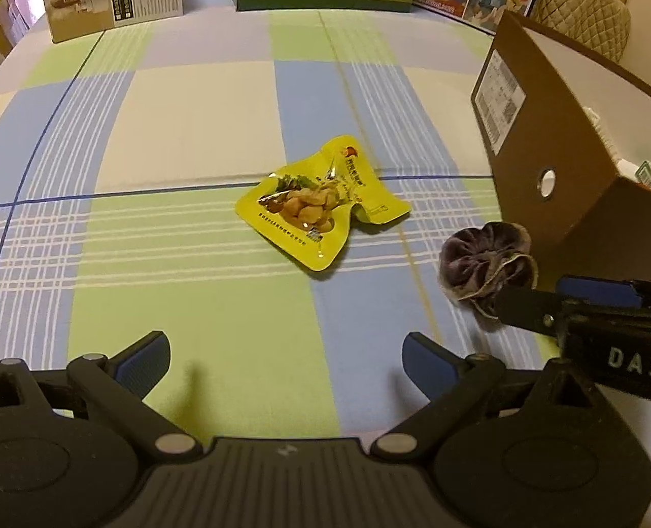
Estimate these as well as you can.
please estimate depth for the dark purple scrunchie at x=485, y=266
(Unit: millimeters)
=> 216 millimeters
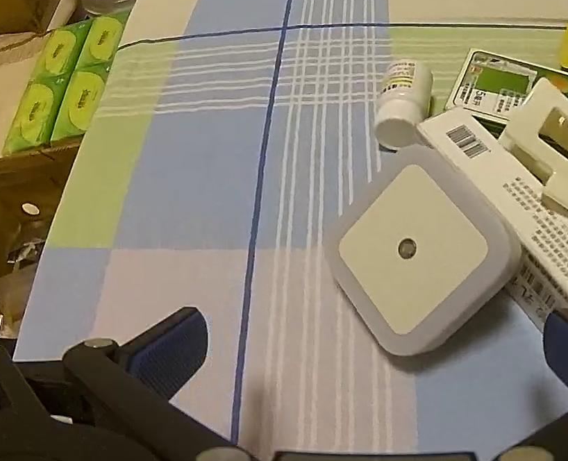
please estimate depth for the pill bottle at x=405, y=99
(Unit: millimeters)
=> 250 millimeters
